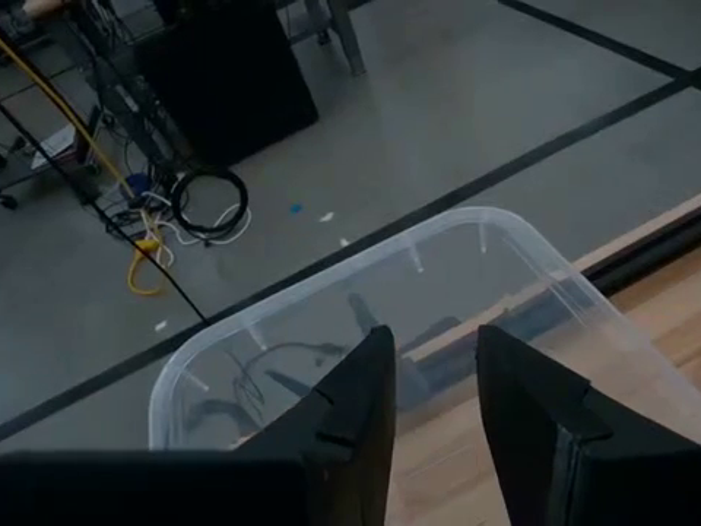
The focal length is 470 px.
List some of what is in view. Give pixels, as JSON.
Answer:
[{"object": "clear bin", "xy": [497, 292]}]

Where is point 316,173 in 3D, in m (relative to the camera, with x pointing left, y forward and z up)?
(0.143, 2.049, 0.385)

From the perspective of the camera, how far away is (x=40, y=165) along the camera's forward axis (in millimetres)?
2591

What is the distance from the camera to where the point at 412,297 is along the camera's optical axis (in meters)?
0.233

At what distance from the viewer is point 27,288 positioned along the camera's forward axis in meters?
2.148

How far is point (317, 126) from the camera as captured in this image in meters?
2.305

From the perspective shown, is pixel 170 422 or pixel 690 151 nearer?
pixel 170 422

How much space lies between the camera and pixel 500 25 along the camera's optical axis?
2415mm

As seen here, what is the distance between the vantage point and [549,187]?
155.7cm

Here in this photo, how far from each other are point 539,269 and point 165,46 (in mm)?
2068

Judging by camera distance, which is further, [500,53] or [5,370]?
[500,53]

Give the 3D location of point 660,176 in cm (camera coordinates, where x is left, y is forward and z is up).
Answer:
(-99.4, 143.7, 27.9)

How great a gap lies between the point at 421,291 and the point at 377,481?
160 mm

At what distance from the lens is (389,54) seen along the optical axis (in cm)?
257.0

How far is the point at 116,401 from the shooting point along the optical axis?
1566 mm

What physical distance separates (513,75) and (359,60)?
838mm

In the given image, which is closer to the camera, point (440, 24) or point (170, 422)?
point (170, 422)

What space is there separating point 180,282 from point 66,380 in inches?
19.63
